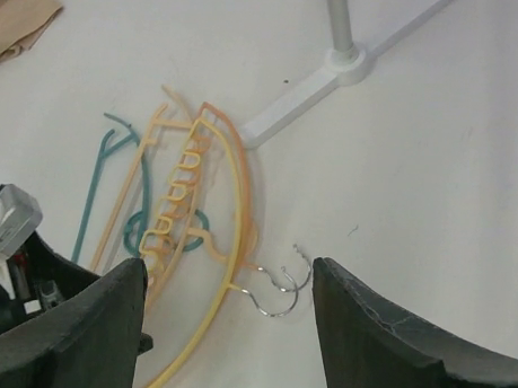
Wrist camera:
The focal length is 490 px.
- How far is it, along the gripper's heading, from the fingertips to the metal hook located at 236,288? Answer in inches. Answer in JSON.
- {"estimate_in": 8.1}
